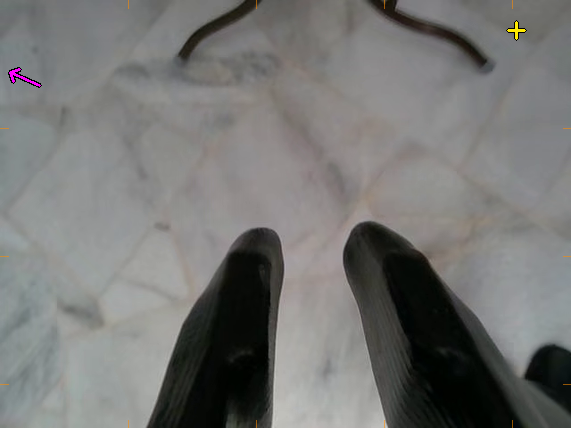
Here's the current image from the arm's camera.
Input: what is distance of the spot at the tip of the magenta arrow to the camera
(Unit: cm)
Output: 88.0 cm
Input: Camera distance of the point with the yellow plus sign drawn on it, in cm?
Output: 78.1 cm
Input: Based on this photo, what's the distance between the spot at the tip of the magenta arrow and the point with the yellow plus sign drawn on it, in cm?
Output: 117.7 cm
